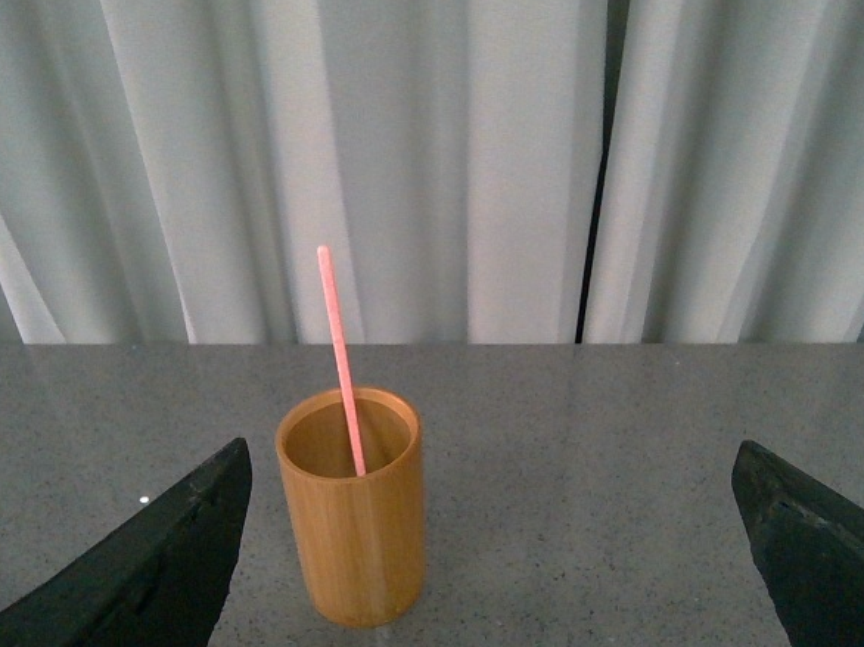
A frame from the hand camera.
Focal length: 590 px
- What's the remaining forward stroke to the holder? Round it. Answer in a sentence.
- Along the tool axis, the holder sits beyond the tool tip by 6 in.
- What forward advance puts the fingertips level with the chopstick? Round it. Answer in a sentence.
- Along the tool axis, the chopstick sits beyond the tool tip by 9 in.
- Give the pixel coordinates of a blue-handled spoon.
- There isn't a blue-handled spoon in this view.
